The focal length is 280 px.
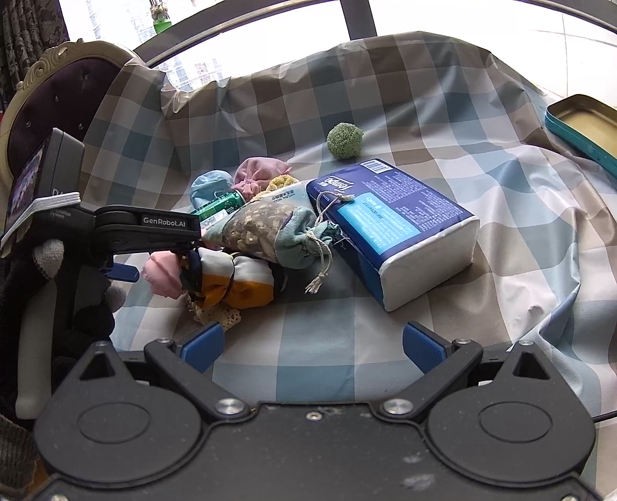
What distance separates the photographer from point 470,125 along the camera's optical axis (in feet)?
1.497

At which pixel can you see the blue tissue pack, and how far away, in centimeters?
[393, 224], 22.3 centimeters

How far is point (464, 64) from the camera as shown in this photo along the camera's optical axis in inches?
17.52

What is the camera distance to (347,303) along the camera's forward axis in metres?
0.252

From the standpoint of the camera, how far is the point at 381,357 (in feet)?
0.684

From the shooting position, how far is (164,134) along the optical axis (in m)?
0.567

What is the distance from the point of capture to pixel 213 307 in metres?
0.249

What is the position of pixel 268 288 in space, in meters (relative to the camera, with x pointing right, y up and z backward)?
(-0.042, -0.031, -0.253)

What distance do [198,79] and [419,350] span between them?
2.999 ft

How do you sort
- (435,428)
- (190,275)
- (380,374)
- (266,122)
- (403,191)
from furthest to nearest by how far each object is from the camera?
(266,122) → (403,191) → (190,275) → (380,374) → (435,428)

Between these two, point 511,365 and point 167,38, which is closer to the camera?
point 511,365

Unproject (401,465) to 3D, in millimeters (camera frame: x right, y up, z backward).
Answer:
(15, -37, -39)

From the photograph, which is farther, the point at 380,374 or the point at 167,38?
the point at 167,38

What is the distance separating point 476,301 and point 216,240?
0.793 feet

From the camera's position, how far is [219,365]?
0.784ft

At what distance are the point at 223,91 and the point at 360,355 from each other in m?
0.599

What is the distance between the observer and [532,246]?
23.6 centimetres

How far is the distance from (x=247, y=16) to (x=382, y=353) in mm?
867
